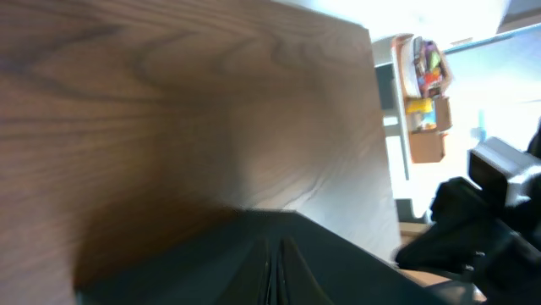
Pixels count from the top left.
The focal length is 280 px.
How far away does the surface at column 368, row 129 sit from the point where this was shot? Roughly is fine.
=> The depth is 789 mm.
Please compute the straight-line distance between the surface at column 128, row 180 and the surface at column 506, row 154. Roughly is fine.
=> Approximately 318 mm.
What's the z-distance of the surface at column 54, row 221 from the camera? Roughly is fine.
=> Maybe 211 mm.
